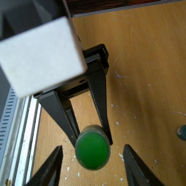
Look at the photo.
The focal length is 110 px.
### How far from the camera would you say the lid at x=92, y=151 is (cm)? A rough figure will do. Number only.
9

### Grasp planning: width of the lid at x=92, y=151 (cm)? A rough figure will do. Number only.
3

